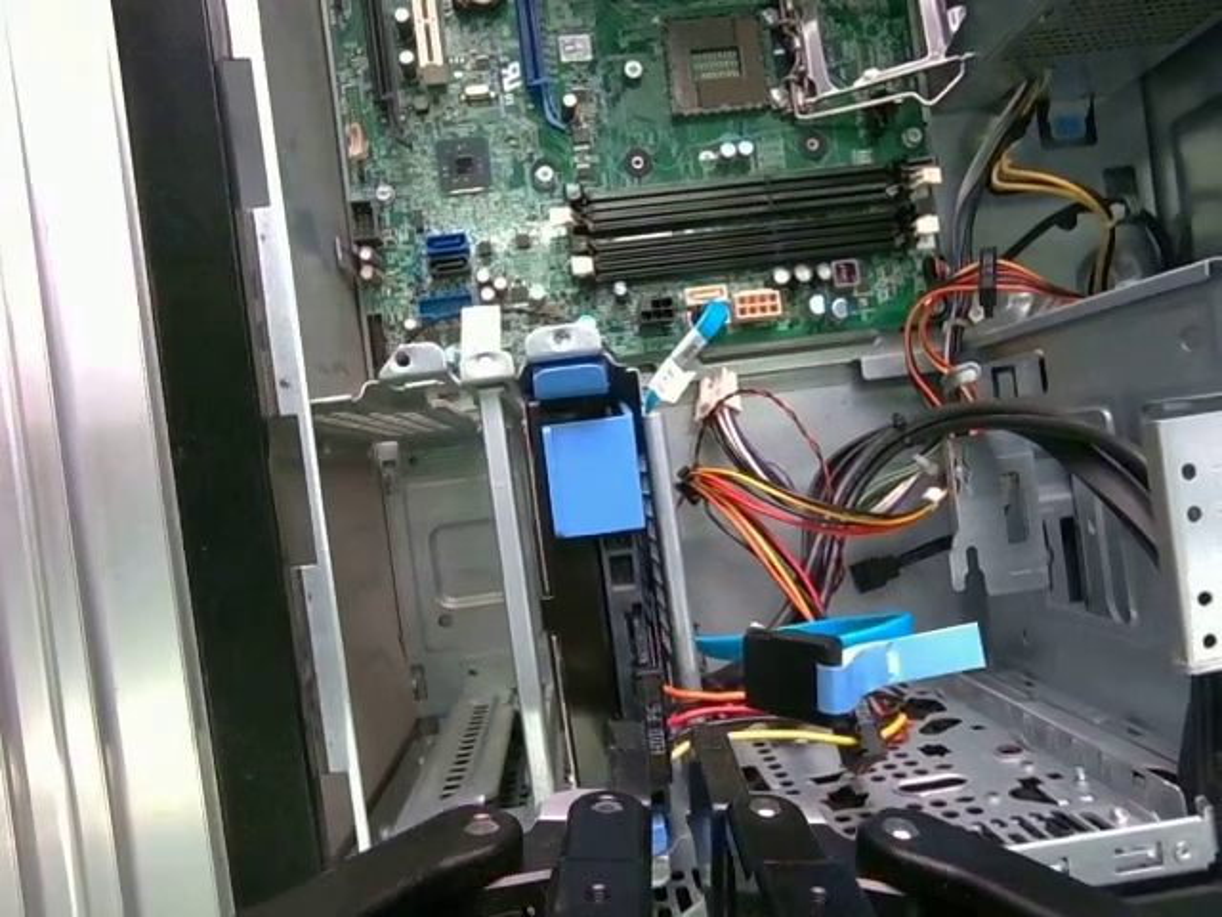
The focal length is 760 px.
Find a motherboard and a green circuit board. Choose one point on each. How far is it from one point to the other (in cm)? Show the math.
Motherboard: at (562, 161), depth ≈ 31.4 cm
Green circuit board: at (604, 46), depth ≈ 31.6 cm
Gap in the image plane ≈ 5.3 cm
Depth gap = 31.6 - 31.4 = 0.2 cm
Distance = sqrt(gap in the image plane^2 + depth gap^2) = sqrt(5.3^2 + 0.2^2) = 5.3 cm
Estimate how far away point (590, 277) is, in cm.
31.3
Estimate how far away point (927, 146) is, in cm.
32.7
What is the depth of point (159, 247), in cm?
15.2
